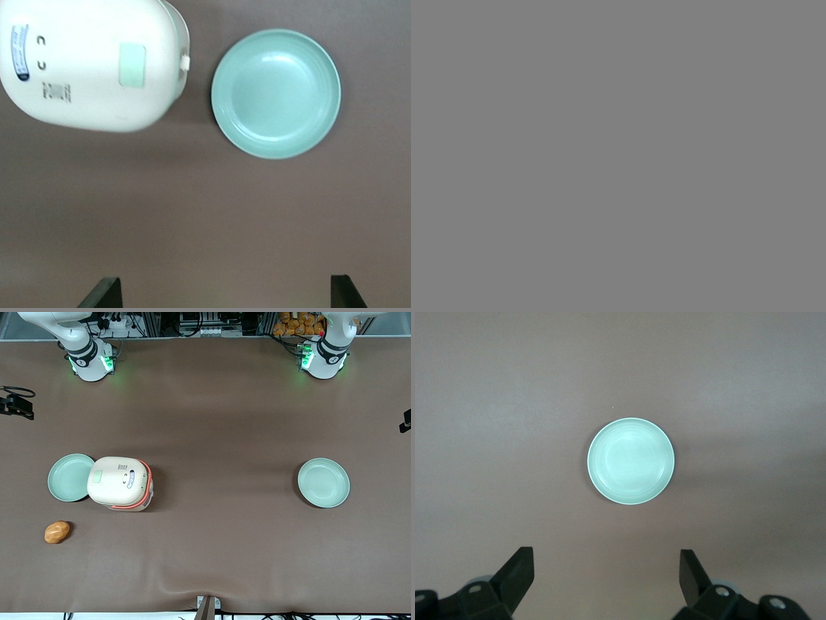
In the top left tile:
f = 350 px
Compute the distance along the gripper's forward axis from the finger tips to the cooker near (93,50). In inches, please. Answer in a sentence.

Along the tool axis, the cooker near (93,50) sits beyond the tool tip by 8.8 inches.

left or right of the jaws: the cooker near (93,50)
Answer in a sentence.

Relative to my fingers, the cooker near (93,50) is on my left.

